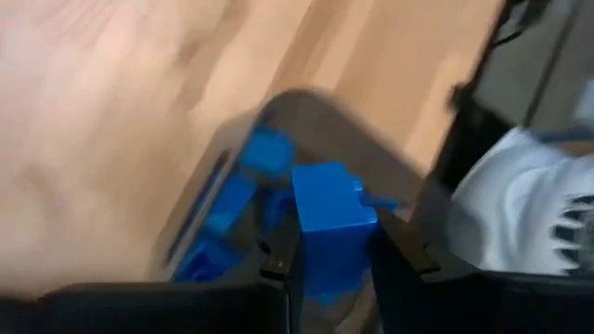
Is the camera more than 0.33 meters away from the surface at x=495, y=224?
yes
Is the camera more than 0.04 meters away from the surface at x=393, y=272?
yes
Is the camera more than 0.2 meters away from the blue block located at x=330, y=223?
no
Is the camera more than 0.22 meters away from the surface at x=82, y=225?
no
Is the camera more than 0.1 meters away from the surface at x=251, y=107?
yes
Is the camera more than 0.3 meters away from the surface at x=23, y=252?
no
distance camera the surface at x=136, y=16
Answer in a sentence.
From where the picture was taken, the surface at x=136, y=16 is about 0.161 meters away.
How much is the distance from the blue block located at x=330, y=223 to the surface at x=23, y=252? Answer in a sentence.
A straight line from the blue block located at x=330, y=223 to the surface at x=23, y=252 would be 0.166 meters long.
